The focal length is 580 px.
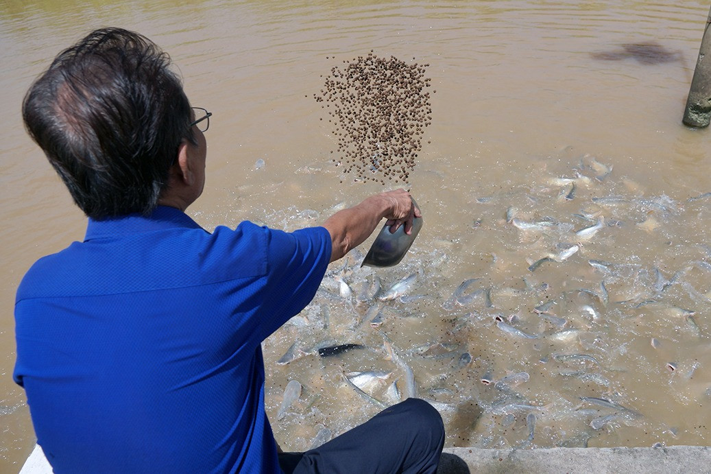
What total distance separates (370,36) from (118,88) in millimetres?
7792

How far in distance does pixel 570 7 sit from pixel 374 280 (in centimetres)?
711

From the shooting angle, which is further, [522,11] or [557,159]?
[522,11]

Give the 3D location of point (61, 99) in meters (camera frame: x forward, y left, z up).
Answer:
(1.44, 0.73, 0.34)

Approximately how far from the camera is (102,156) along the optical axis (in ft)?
4.80

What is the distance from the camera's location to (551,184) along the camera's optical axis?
5.37 meters

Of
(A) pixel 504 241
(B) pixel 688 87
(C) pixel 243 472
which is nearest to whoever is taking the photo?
(C) pixel 243 472

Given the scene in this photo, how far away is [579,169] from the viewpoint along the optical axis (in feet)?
18.3

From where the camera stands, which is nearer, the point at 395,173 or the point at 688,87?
the point at 395,173

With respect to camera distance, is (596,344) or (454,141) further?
(454,141)

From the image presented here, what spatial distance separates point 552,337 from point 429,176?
2.27 m

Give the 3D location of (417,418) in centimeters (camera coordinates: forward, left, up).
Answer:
(205, -22, -64)

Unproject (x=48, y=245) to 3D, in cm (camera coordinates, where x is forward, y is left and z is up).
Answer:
(525, 280, -7)

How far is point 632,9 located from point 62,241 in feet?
29.1

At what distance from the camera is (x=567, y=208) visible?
5059 mm

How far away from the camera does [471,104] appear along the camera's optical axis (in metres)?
6.81

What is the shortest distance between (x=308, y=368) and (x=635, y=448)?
6.48ft

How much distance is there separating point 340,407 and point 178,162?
230cm

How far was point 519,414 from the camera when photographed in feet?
10.9

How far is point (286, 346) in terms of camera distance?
399cm

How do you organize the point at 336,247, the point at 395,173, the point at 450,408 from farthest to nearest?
the point at 395,173
the point at 450,408
the point at 336,247

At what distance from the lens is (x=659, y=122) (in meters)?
6.29

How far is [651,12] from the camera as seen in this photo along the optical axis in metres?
8.97
